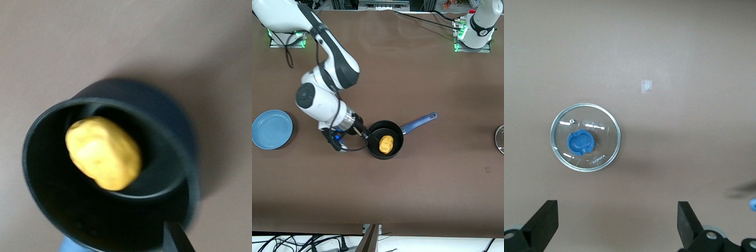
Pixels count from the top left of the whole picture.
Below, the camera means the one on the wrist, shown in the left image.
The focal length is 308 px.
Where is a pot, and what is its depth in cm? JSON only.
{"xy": [155, 215], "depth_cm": 33.6}
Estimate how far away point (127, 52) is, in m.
0.31
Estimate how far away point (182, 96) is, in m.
0.31
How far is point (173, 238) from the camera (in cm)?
13.0
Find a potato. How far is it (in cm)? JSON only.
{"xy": [103, 152], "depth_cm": 30.7}
